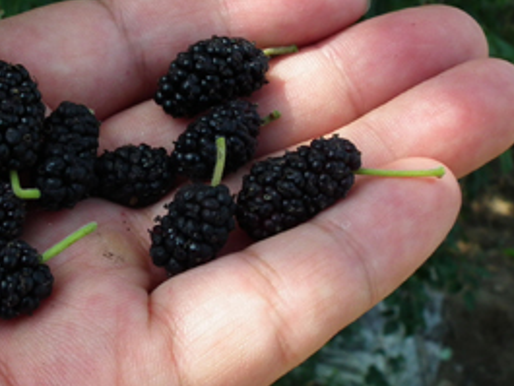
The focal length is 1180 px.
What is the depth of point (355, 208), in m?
0.21
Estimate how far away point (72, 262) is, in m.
0.22
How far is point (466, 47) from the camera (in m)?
0.24
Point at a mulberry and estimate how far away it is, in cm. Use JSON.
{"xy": [303, 185], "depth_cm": 21.9}
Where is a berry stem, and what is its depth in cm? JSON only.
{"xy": [402, 171], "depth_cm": 21.8}
